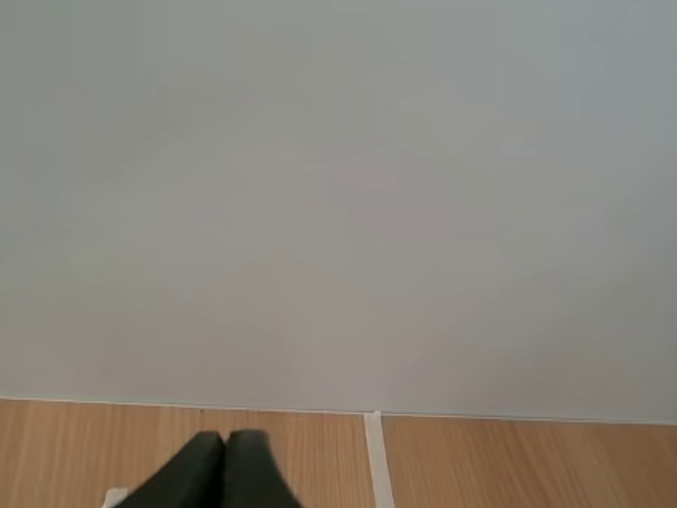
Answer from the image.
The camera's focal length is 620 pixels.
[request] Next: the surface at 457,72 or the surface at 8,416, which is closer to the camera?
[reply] The surface at 457,72.
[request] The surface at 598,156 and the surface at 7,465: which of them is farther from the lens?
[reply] The surface at 7,465.
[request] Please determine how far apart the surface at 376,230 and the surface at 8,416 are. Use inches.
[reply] 10.3 inches.
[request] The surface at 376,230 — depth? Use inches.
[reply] 12.2 inches.
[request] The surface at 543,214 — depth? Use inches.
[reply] 12.4 inches.
